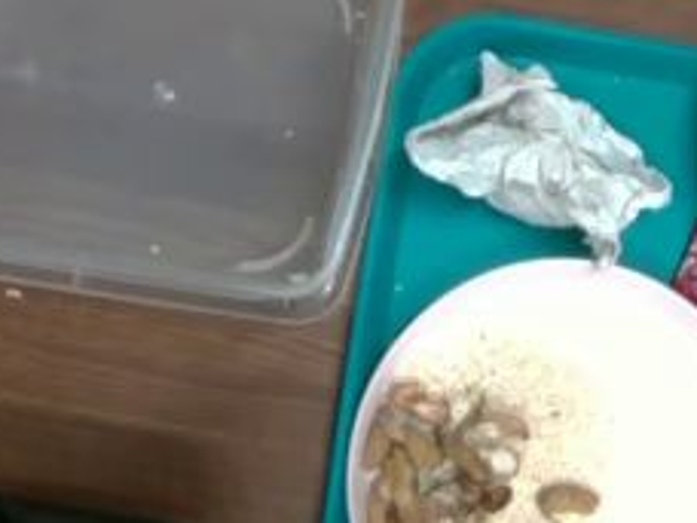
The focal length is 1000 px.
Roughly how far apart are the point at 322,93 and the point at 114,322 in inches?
5.38

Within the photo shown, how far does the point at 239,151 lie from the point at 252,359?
0.094 meters

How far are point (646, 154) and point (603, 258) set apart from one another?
0.072 meters

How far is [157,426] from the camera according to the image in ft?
1.477

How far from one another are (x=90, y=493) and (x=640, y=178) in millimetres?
273

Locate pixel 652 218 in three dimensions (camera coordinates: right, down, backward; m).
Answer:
(0.144, -0.020, -0.455)

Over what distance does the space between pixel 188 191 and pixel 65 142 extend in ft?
0.191

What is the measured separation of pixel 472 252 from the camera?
1.494ft

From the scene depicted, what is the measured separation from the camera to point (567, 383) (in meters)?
0.436

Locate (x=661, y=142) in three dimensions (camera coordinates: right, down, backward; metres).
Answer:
(0.151, -0.057, -0.461)

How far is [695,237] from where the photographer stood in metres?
0.446

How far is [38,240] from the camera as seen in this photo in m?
0.462

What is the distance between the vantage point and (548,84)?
0.418m

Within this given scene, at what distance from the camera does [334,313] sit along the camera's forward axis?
45.5 centimetres

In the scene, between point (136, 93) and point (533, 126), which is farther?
point (136, 93)

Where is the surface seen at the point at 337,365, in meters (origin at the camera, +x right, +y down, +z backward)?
(-0.003, 0.046, -0.452)

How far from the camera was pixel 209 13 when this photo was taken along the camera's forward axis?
1.553 ft

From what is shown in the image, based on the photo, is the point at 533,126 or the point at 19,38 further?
the point at 19,38

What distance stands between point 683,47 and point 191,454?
0.956 feet

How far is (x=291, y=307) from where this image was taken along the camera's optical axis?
0.450 meters
